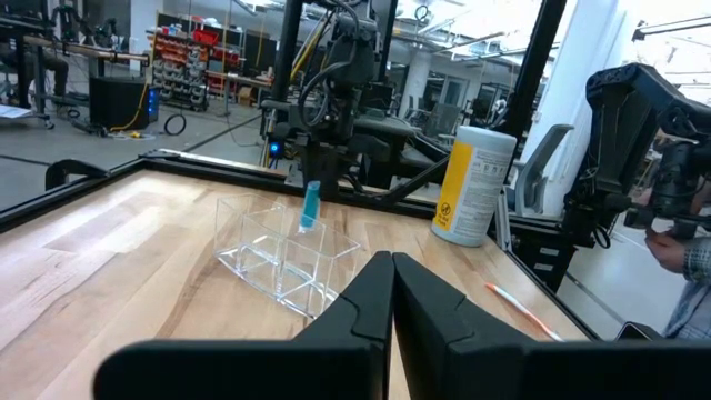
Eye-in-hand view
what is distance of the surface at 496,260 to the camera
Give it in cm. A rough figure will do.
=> 50cm
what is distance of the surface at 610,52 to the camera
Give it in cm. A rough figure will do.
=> 263cm
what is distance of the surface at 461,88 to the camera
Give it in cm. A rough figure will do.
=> 345cm
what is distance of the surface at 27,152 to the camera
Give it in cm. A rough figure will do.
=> 221cm
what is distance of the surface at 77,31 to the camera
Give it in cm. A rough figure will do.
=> 328cm
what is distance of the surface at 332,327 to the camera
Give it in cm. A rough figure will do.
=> 6cm
